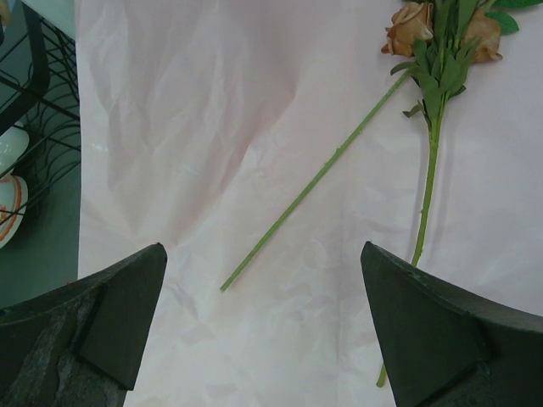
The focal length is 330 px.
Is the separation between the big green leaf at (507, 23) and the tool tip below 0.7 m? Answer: yes
